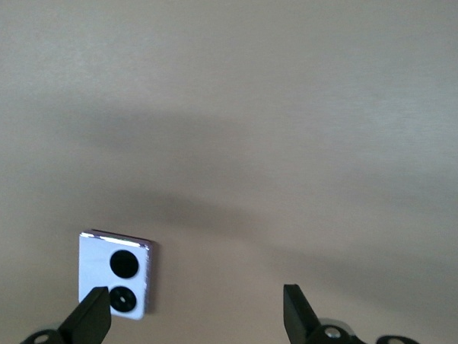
I'm aiming for the phone at pixel column 116, row 274: left or right from here?
left
What forward advance puts the fingertips level with the phone at pixel column 116, row 274? In cm, please.
approximately 12.8 cm
